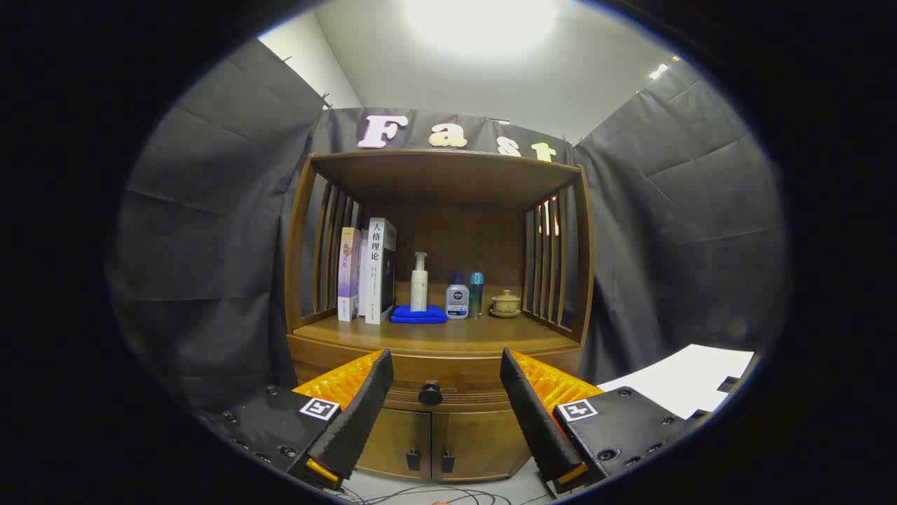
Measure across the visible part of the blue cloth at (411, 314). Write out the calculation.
True size ~ 12.3 cm
Edge pixels: (392, 314), (444, 314)
Size in pixels = 444 - 392 = 52 px
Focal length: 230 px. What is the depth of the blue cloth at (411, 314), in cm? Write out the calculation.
Distance = focal length * true size / size in pixels = 230 * 12.3 / 52 = 54.4 cm
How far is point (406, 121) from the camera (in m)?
1.257
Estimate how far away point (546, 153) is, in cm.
149.2
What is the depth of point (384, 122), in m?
1.204
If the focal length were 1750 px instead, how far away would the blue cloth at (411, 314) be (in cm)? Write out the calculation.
Distance = focal length * true size / size in pixels = 1750 * 12.3 / 52 = 413.9 cm
